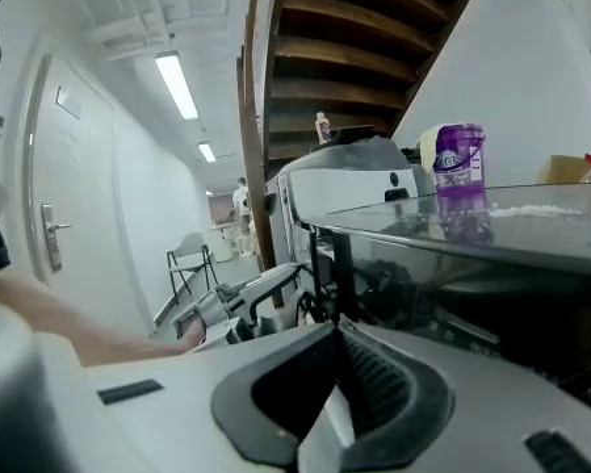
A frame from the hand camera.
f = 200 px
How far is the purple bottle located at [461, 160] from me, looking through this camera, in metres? 0.350 m.
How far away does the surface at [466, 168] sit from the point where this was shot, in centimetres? 34.9 cm.
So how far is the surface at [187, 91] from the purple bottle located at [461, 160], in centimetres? 245.7 cm.
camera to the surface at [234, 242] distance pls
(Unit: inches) 171.7 in.
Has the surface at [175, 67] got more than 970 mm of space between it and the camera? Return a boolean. True
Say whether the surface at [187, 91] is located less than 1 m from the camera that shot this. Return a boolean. False
